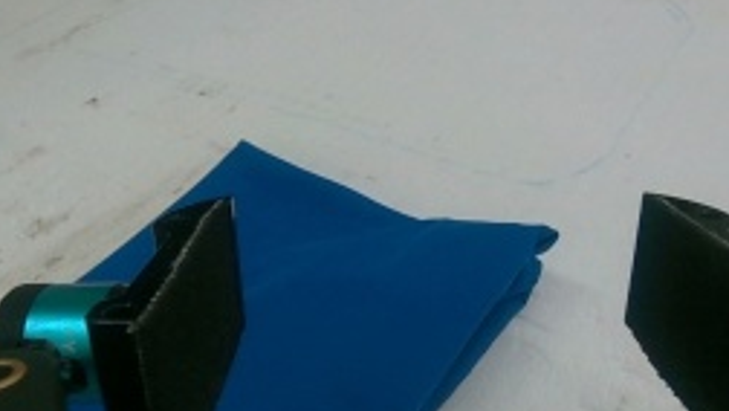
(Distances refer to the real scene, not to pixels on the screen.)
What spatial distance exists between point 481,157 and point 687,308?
204mm

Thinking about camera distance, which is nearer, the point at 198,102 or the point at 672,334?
the point at 672,334

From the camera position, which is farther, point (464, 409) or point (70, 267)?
point (70, 267)

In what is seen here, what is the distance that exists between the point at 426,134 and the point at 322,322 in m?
0.12

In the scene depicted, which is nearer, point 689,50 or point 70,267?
point 70,267

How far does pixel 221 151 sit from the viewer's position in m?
0.33

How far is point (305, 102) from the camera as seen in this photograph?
351 mm

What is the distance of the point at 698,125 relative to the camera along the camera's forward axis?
27.8 centimetres

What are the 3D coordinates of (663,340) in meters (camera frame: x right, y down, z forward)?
(0.045, 0.020, 0.093)

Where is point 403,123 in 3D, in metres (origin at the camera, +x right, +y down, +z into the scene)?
(0.020, -0.041, 0.319)

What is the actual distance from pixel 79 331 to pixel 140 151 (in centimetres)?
28.3

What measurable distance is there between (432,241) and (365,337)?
4.7 centimetres

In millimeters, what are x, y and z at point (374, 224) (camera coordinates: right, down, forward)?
(4, 8, 259)

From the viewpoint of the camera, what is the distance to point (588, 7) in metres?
0.38

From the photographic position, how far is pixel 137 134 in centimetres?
35.7

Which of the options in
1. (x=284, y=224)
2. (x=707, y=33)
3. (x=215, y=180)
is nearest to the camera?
(x=284, y=224)

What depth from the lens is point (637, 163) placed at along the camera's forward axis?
0.27 m

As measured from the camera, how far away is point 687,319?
3.44 inches

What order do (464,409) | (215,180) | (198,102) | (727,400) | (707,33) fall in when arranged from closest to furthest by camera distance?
(727,400), (464,409), (215,180), (707,33), (198,102)

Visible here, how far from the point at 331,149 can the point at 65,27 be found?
0.997 feet

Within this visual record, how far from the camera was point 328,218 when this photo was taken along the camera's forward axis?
0.881 ft

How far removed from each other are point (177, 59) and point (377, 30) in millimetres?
133

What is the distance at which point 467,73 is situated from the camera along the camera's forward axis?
343 millimetres
